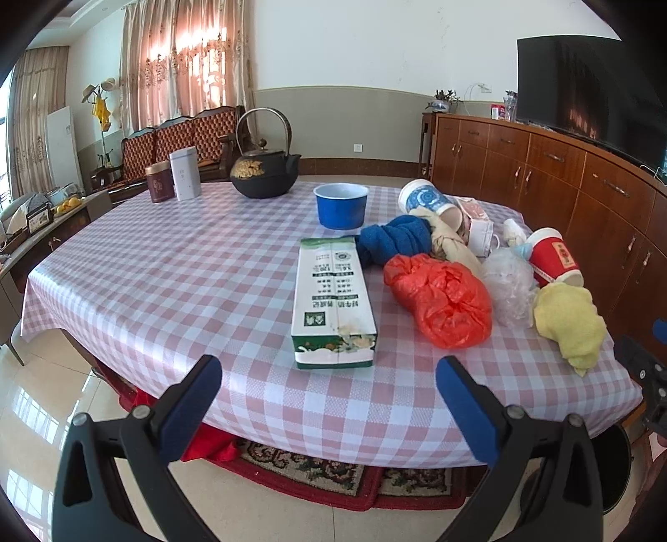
**To grasp the blue cup near (341, 202), what opening width is needed?**
6.7 centimetres

**which is deeper the blue cup near (341, 202) or the red plastic bag near (448, 302)**
the blue cup

**Could you estimate how far the white-and-blue cup near (420, 192) is from the camera?**
33.9 centimetres

**Find the real distance, not the image one, between the white-and-blue cup near (420, 192) and the blue cup near (341, 202).**
12.0 centimetres

